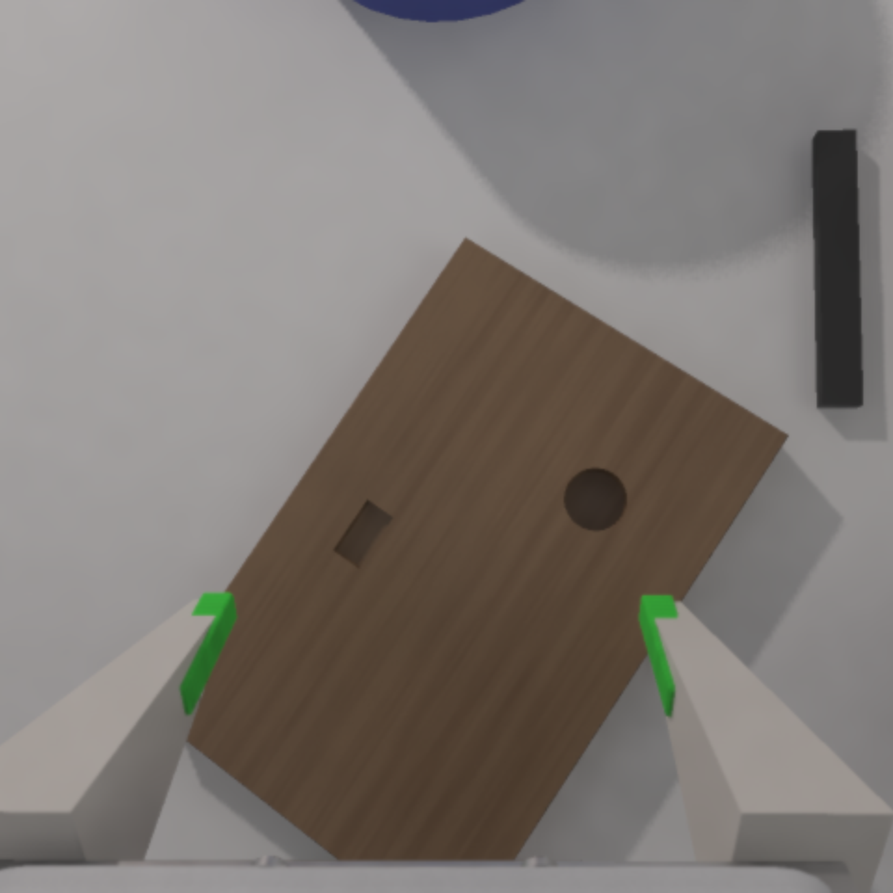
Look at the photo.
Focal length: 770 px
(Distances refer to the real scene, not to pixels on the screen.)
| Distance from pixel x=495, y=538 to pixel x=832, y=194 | 123 mm |
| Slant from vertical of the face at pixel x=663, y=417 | 90 deg |
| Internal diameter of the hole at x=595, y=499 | 15 mm |
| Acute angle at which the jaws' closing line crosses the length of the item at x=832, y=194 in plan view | 89 deg |
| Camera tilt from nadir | 12 deg |
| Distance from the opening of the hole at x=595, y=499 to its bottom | 10 mm |
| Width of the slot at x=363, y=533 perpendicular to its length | 8 mm |
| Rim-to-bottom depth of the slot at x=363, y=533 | 4 mm |
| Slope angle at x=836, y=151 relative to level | 0 deg |
